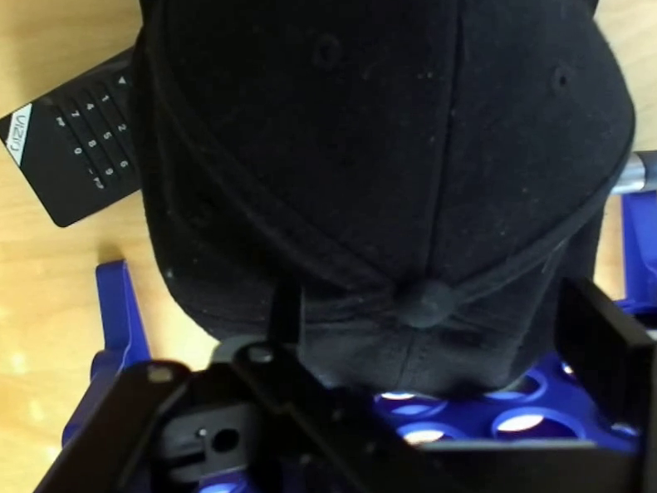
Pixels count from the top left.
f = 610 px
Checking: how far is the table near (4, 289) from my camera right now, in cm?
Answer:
Approximately 31.5 centimeters.
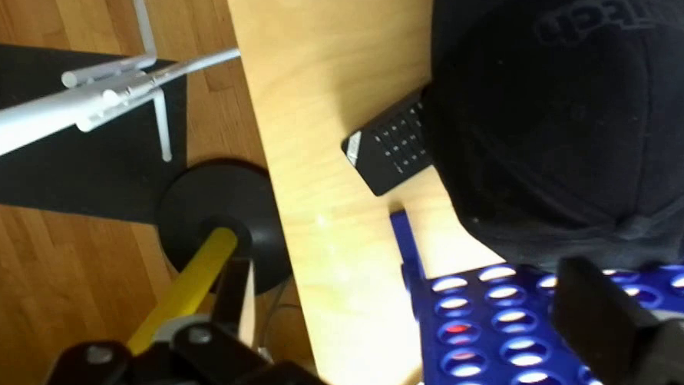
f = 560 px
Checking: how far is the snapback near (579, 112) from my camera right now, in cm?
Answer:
Approximately 31.3 centimeters.
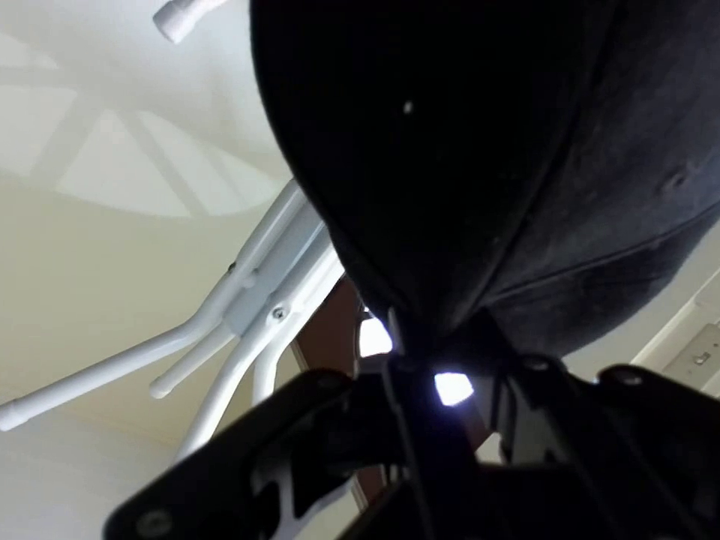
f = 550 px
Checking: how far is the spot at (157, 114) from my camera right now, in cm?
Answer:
Approximately 138.3 centimeters.
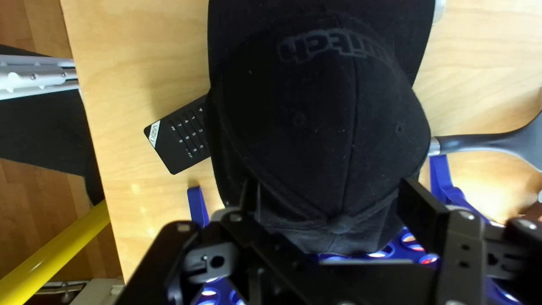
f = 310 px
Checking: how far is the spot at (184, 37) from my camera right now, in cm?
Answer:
Approximately 29.9 centimeters.
